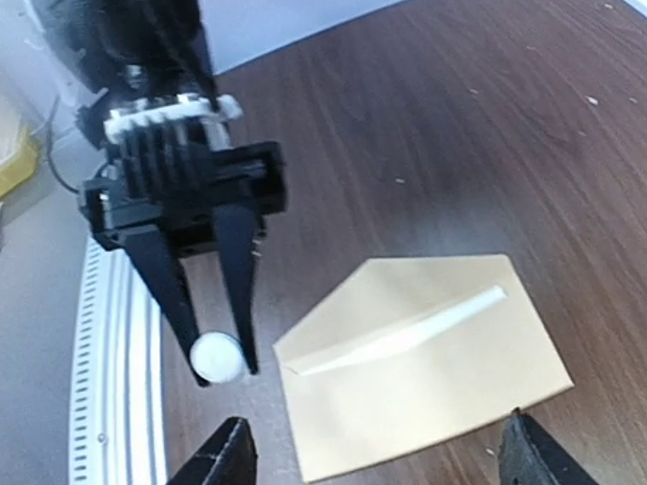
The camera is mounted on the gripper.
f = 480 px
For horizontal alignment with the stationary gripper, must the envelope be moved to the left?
yes

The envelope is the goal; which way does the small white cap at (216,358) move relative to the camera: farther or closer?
farther

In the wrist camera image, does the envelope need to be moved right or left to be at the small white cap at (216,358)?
left

